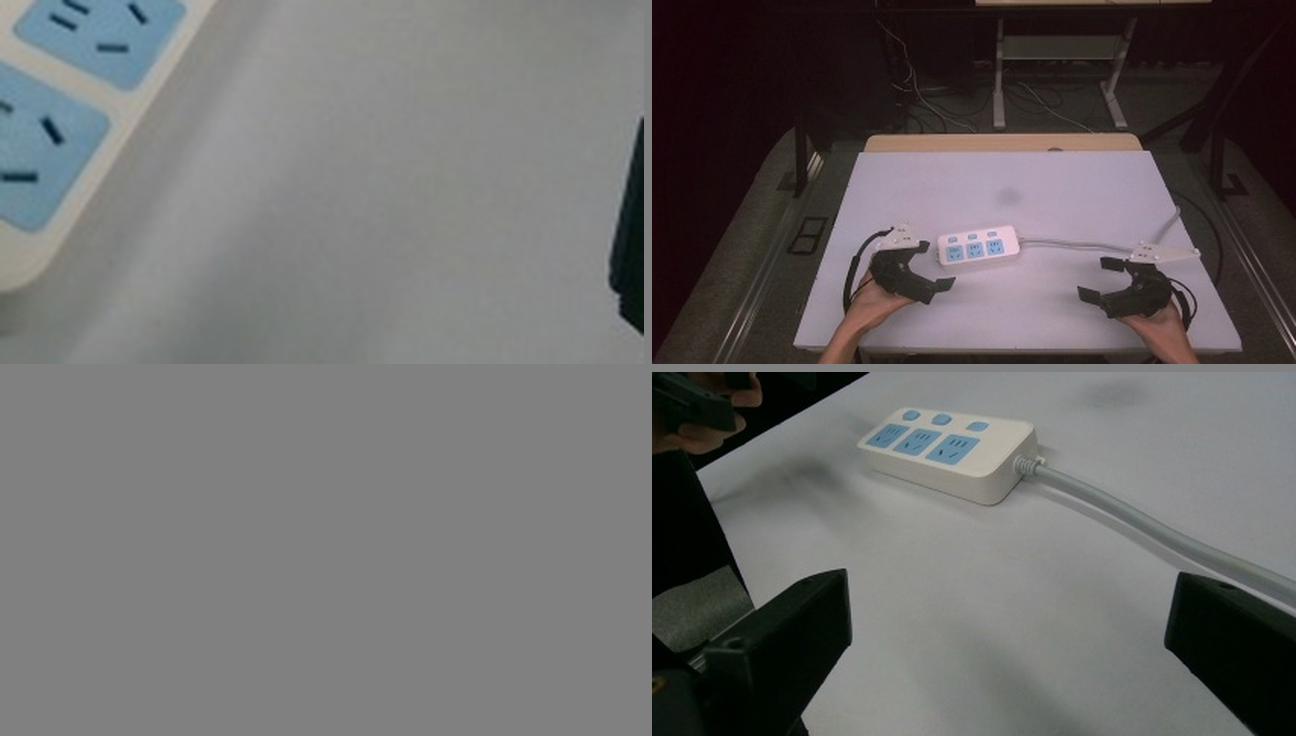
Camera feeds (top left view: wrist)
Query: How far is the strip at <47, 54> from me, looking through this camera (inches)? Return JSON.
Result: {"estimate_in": 6.8}
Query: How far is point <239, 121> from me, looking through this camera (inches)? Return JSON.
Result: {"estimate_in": 8.6}
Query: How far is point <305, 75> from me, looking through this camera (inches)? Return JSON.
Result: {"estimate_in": 9.2}
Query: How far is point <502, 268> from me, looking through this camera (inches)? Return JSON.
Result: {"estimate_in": 8.7}
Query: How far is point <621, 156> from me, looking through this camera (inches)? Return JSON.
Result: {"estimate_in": 10.1}
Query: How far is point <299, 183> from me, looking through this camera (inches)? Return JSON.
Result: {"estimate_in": 8.4}
